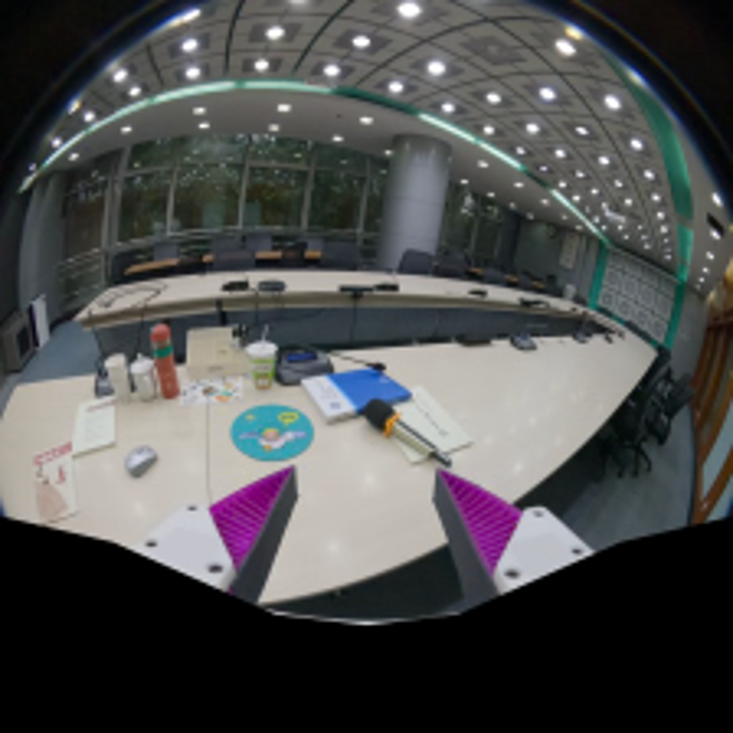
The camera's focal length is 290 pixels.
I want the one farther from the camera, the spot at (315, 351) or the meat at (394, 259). not in frame
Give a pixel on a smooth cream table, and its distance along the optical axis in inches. (492, 410), 36.7 in
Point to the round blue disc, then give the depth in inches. (273, 430), 27.7 in
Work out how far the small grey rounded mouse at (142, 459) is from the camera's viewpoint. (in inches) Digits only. 18.6
